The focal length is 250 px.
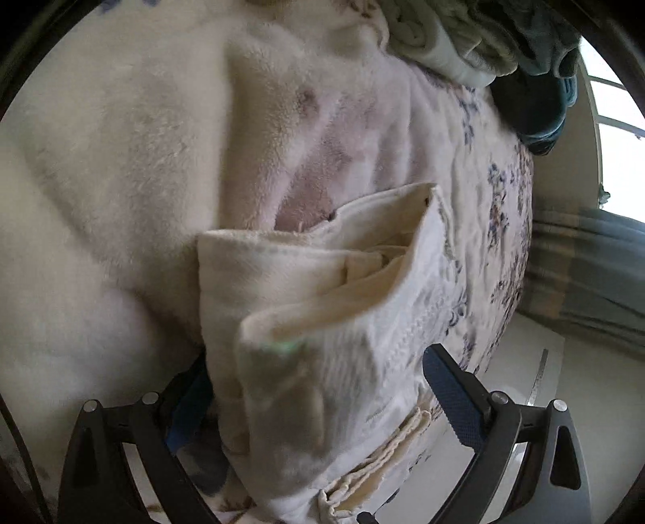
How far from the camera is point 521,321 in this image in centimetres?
123.1

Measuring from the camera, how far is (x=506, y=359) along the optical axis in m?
1.034

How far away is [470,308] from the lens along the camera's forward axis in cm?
37.7

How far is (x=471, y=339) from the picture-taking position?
1.490ft

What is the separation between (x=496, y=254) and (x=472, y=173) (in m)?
0.264

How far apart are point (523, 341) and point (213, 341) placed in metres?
1.673

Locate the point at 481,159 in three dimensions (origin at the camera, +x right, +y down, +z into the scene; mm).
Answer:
(235, -169, 285)

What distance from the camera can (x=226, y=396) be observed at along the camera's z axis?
0.290 ft

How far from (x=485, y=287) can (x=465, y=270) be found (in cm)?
18.1

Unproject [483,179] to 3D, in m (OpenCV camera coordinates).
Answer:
(0.247, -0.145, 0.303)

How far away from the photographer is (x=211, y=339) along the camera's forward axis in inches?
3.39

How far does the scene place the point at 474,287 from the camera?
14.25 inches

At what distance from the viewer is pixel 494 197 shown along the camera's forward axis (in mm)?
362

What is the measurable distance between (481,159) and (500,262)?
1.069ft

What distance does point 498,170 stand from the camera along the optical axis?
1.189ft

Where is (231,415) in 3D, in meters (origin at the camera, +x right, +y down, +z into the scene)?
(-0.040, 0.062, 0.089)

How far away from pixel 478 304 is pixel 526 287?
1352mm
